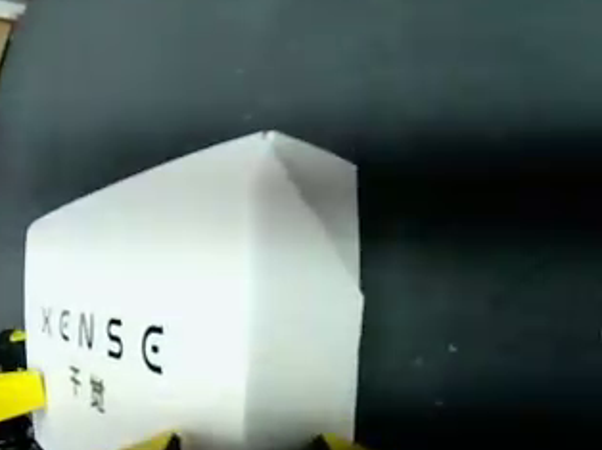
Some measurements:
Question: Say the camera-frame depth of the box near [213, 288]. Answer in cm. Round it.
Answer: 10

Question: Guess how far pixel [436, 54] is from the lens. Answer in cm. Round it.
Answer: 12

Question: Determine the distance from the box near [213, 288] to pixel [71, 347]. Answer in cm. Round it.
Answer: 11

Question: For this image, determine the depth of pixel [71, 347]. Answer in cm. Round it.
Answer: 16

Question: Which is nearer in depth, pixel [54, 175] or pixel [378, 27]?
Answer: pixel [378, 27]

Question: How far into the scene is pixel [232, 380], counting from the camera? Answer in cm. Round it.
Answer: 10

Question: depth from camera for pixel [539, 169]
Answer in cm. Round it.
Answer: 10

